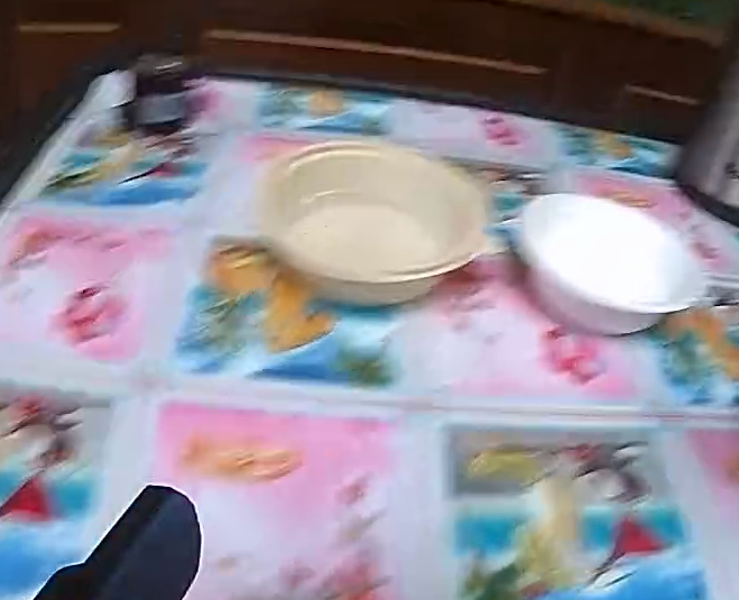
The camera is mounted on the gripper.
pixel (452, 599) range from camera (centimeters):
28
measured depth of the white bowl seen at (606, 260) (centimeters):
47
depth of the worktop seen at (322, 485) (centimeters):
32
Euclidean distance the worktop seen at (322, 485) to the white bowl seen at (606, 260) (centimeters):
27
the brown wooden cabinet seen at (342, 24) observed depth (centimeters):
124
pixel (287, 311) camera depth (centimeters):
41
